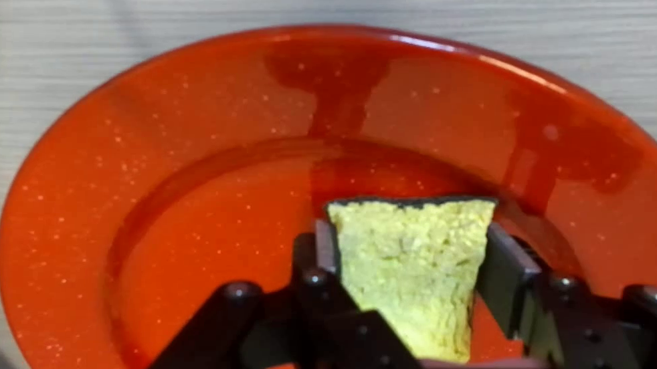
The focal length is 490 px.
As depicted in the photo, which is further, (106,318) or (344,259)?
(106,318)

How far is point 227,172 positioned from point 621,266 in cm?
13.2

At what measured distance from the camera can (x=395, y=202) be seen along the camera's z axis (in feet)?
0.505

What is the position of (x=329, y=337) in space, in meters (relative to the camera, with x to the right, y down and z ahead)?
(0.000, 0.031, 0.097)

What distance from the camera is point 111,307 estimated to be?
7.53 inches

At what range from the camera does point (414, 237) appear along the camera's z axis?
0.497 feet

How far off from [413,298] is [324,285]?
0.043 meters

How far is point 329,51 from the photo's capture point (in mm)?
130

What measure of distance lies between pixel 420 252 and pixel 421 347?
31mm

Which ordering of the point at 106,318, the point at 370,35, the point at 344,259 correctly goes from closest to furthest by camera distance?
the point at 370,35, the point at 344,259, the point at 106,318

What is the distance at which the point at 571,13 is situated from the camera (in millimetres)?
131

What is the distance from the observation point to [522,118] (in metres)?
0.139

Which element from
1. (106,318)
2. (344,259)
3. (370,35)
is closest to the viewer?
(370,35)

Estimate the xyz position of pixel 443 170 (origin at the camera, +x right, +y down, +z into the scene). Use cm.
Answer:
(3.6, -0.4, 15.6)

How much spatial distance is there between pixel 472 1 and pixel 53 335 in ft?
0.651

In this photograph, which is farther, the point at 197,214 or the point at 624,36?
the point at 197,214

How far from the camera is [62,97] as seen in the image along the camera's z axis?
161 mm

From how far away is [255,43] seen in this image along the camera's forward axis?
0.129m

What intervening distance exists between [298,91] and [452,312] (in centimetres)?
8.3

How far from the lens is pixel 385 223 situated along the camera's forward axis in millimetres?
151

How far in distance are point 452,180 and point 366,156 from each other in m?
0.029

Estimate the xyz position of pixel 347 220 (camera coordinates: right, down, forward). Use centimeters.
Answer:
(0.6, 1.1, 15.0)
